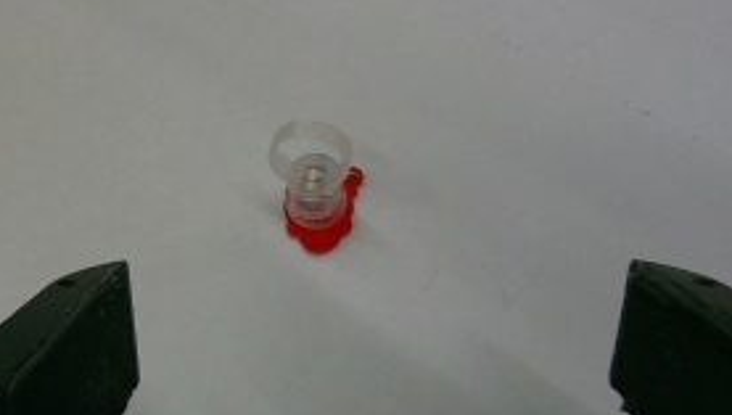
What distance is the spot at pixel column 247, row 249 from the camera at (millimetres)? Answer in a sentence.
The distance between the lens and the spot at pixel column 247, row 249 is 152 mm.
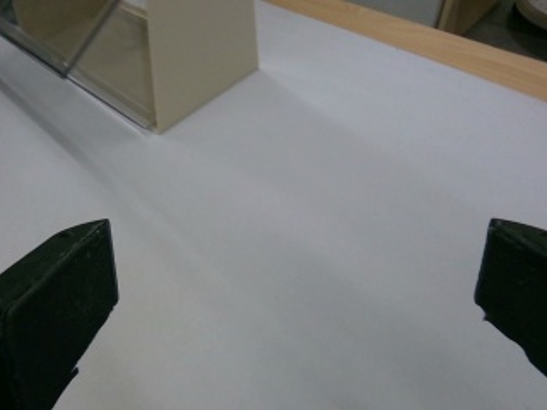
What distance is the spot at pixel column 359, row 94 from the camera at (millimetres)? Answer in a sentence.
The distance between the lens and the spot at pixel column 359, row 94 is 335 mm.
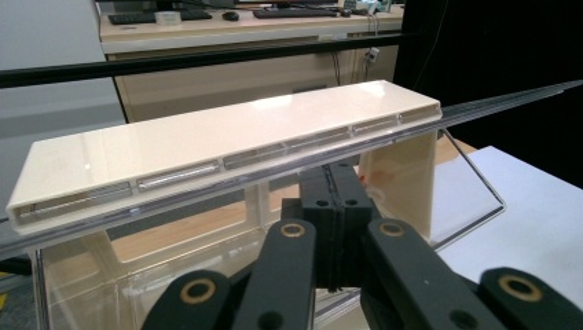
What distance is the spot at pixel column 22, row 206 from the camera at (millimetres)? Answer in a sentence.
The distance between the lens and the spot at pixel column 22, row 206 is 127 mm.
